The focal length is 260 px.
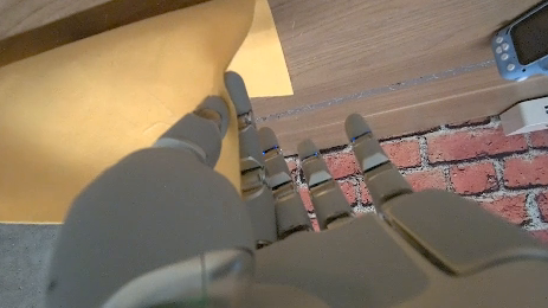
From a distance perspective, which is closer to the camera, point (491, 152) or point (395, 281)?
point (395, 281)

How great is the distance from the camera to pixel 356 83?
0.36 m

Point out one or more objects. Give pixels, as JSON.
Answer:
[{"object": "felt sheet", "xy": [69, 133]}]

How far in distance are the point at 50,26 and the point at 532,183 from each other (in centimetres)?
80.3

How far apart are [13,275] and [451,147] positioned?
4.060ft

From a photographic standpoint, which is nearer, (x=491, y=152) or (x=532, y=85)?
(x=532, y=85)

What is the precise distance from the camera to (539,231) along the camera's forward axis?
542 mm

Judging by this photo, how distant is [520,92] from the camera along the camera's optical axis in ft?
1.58

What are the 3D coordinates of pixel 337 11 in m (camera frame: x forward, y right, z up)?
(0.234, 0.053, 0.110)

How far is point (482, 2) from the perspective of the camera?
25.0 cm

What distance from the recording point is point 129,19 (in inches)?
8.25

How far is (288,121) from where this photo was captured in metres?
0.46

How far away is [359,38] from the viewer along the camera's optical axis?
10.71 inches

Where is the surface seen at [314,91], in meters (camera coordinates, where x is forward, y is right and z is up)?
(0.368, 0.054, 0.076)

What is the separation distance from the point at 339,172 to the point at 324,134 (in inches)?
5.48

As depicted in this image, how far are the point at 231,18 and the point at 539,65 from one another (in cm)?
28.9

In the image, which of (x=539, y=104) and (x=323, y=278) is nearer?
(x=323, y=278)

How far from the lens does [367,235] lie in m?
0.07
